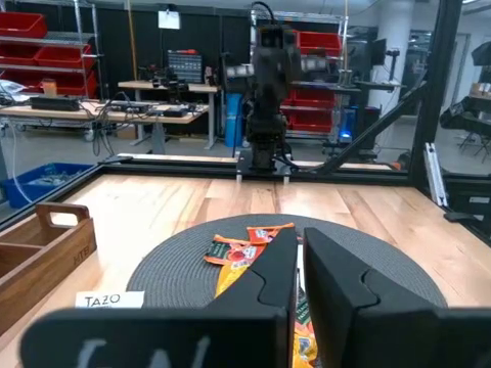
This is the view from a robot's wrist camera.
Which way is the wooden tray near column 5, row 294 from the hand, and how far along each of the hand's axes?
A. right 257 mm, down 143 mm and forward 154 mm
B. left 257 mm, down 143 mm and forward 154 mm
C. right 257 mm, up 143 mm and forward 154 mm
D. left 257 mm, up 143 mm and forward 154 mm
B
